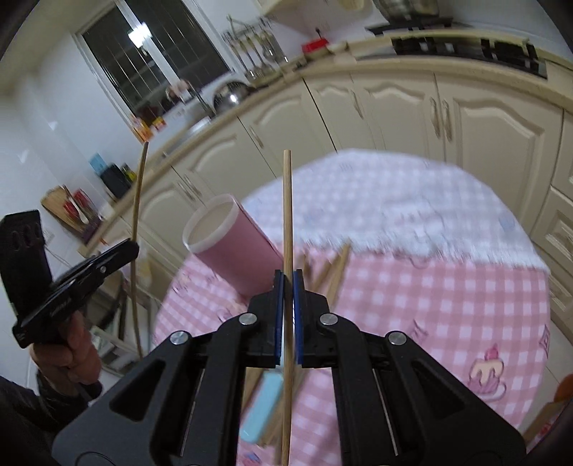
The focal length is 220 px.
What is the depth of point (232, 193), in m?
1.230
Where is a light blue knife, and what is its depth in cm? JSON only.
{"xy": [263, 404], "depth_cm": 16.3}
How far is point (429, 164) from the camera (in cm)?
28.0
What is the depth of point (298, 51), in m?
1.429
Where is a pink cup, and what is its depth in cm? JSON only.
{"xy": [229, 247], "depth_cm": 22.5}
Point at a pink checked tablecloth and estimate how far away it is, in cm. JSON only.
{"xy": [447, 305], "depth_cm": 15.8}
